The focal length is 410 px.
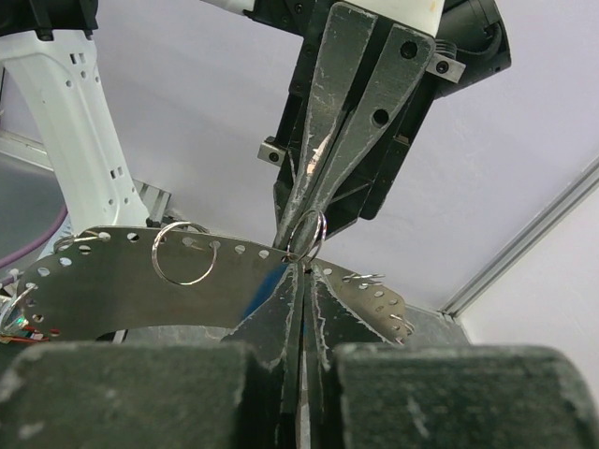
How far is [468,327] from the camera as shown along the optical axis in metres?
0.955

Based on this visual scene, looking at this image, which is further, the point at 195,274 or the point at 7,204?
the point at 7,204

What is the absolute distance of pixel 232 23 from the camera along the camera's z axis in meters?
0.595

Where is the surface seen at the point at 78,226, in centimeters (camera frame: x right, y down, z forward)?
(-21.3, 0.2, 39.2)

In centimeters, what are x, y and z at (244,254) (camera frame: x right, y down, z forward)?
(-2.2, 1.2, 16.4)

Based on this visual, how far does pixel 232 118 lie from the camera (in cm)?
68.2

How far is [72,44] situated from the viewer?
34.5 centimetres

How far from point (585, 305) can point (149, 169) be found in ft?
2.749

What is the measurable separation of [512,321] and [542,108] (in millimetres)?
442

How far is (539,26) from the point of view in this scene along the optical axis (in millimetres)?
622

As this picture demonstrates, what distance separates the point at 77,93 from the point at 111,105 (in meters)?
0.333

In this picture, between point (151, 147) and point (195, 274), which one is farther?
point (151, 147)

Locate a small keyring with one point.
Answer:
(312, 234)

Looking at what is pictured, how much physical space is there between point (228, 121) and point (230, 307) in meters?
0.562

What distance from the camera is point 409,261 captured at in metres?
0.907

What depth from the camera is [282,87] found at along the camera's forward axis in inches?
25.83

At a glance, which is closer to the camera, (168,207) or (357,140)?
(357,140)

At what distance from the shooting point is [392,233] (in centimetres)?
85.6
